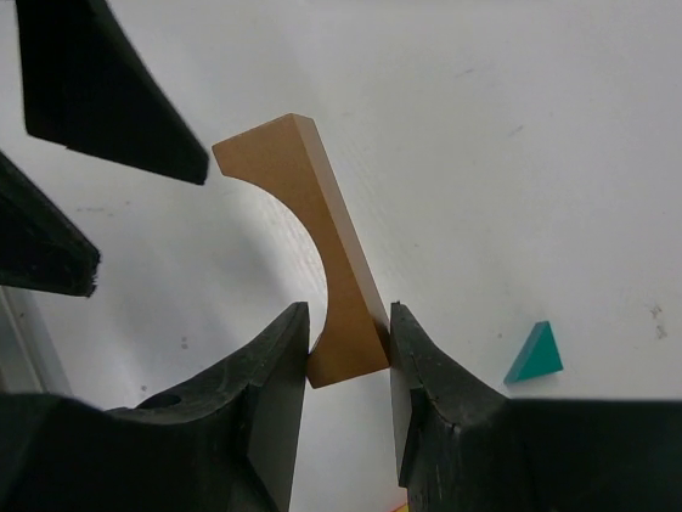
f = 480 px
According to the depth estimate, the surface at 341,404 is 13 inches from the camera.
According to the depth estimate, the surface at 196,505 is 2 inches from the camera.
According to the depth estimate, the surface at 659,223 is 14 inches from the camera.
